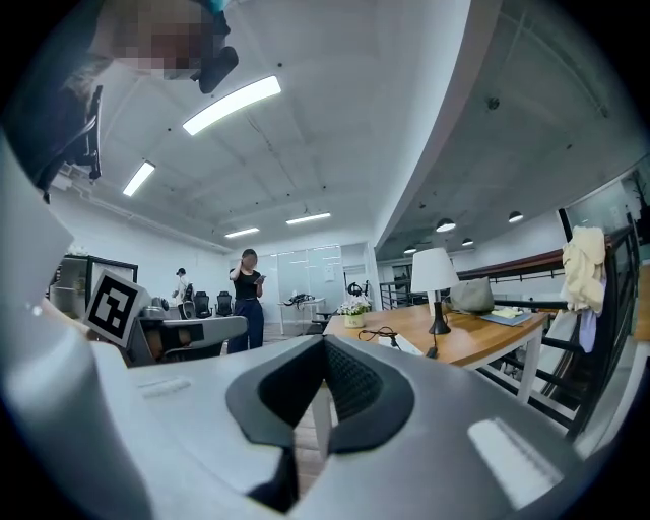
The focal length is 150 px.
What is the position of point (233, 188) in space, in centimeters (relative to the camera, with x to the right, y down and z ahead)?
(-242.1, -191.4, 348.9)

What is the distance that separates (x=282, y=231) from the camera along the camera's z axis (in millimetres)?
5160

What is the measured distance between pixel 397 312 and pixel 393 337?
0.742m

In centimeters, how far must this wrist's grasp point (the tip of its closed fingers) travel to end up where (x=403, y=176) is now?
227.0

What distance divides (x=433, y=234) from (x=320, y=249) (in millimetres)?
4754

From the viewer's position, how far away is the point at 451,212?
14.042 ft

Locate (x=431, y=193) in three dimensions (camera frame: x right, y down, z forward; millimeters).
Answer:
(2851, -1796, 3421)

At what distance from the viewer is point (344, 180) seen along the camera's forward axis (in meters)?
3.750

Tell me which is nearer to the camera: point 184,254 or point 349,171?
point 349,171

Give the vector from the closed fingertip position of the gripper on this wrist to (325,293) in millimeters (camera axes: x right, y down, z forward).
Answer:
(37, 918, 4395)

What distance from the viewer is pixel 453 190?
318.7 centimetres

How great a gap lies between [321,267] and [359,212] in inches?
83.41

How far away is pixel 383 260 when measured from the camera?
6.252 metres

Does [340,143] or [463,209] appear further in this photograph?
[463,209]

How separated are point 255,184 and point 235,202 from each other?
108.2cm

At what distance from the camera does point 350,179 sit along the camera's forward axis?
370.5 cm

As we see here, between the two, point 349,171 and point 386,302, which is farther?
point 386,302

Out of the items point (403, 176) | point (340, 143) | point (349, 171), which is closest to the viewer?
point (403, 176)

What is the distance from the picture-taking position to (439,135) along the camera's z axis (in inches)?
36.27

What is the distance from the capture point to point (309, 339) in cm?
9.7

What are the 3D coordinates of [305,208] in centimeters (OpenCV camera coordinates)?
(-62.0, -166.5, 474.6)

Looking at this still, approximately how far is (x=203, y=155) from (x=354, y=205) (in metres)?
4.238

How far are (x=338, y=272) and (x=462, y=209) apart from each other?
481.1 centimetres

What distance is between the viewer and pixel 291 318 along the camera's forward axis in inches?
161.88

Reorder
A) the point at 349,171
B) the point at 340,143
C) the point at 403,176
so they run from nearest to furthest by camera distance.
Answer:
the point at 403,176 → the point at 340,143 → the point at 349,171

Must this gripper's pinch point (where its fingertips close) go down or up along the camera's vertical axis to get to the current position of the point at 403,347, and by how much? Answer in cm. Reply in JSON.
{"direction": "down", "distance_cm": 23.5}

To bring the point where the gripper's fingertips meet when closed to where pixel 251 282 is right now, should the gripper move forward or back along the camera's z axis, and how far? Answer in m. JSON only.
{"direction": "forward", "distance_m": 1.590}
